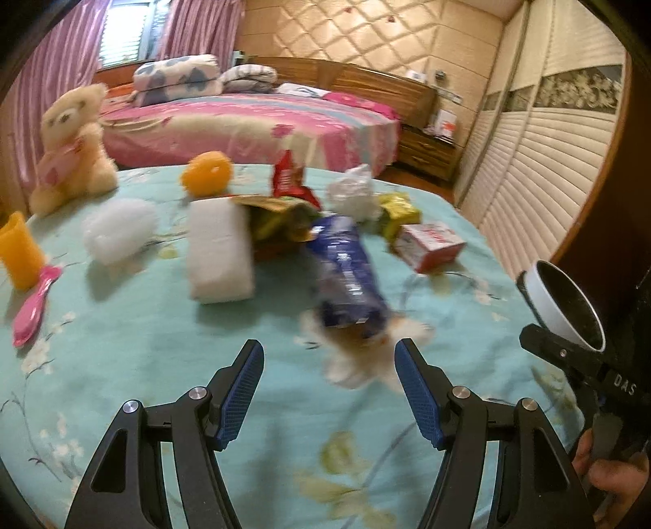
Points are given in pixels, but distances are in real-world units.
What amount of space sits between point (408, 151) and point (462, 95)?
857 mm

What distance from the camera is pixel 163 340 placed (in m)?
0.163

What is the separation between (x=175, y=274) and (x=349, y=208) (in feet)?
0.720

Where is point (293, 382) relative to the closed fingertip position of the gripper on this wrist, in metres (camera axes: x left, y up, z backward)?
(0.024, -0.035, -0.036)

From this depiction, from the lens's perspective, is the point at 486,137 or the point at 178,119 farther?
the point at 486,137

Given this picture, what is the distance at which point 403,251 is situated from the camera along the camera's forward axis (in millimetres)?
294

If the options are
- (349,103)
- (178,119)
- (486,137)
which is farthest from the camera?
(349,103)

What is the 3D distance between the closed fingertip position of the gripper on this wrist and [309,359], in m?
0.059

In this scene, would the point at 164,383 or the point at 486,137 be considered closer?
the point at 164,383

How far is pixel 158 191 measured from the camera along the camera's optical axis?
0.318m

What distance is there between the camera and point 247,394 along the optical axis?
0.092m

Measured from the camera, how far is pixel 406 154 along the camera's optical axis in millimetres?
1975

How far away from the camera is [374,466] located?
5.18 inches

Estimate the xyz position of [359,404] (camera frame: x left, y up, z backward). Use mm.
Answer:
(-22, -86, -164)

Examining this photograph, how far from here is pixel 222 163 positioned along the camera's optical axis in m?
0.312

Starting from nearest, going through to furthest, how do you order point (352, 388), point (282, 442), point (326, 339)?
point (282, 442)
point (352, 388)
point (326, 339)

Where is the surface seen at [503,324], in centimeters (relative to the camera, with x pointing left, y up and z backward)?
(-20.8, -5.1, -25.0)

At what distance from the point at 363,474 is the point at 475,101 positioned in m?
2.697

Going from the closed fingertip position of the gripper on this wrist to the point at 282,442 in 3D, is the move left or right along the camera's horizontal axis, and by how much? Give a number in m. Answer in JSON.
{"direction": "left", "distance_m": 0.028}

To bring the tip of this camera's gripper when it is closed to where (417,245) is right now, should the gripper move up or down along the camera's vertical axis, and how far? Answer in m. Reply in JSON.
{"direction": "up", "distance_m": 0.074}

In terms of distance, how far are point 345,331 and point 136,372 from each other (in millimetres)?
169

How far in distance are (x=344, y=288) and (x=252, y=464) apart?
139 millimetres

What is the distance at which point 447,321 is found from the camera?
238mm

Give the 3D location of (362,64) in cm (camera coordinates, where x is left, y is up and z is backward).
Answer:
(-33.5, 211.0, -181.0)

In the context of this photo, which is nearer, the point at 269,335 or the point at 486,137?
the point at 269,335

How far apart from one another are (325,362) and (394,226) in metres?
0.191

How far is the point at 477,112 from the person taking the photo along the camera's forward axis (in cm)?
169.2
